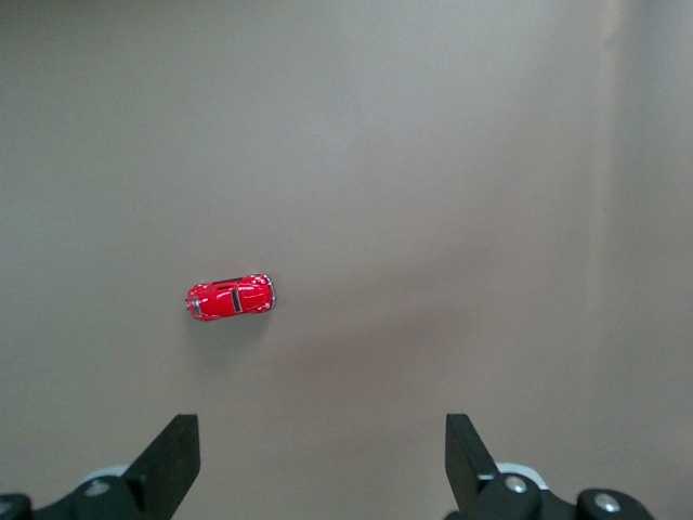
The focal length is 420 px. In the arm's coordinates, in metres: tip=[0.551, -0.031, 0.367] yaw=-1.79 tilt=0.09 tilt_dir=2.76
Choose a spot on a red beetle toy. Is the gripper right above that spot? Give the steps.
Red beetle toy: pixel (224, 298)
Spot straight below the gripper: (346, 261)
Error right in the picture ~ -0.143 m
Error up in the picture ~ -0.034 m
Picture right, in the arm's axes = (cos(yaw), sin(yaw)) = (cos(-1.79), sin(-1.79)) = (-0.217, -0.976)
Picture up, in the arm's axes = (-sin(yaw), cos(yaw)) = (0.976, -0.217)
Move = error right * picture right + error up * picture up = -0.143 * (-0.217, -0.976) + (-0.034) * (0.976, -0.217) = (-0.002, 0.147) m
Goal = tip + move = (0.551, -0.031) + (-0.002, 0.147) = (0.549, 0.116) m
Distance to move = sqrt((-0.002)**2 + 0.147**2) = 0.147 m
Lined up (within 0.02 m)? 0.147 >= 0.02, so no
